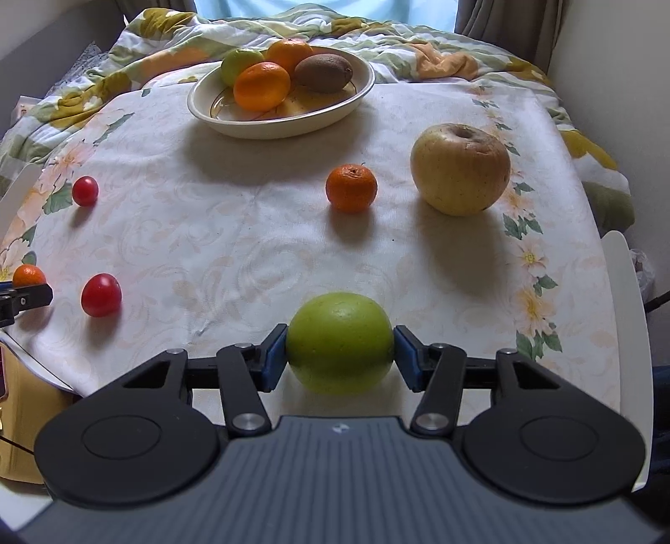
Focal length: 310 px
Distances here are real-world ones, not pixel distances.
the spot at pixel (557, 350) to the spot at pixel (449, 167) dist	137 millimetres.
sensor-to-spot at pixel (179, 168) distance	250 millimetres.
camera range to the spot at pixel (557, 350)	157 millimetres.
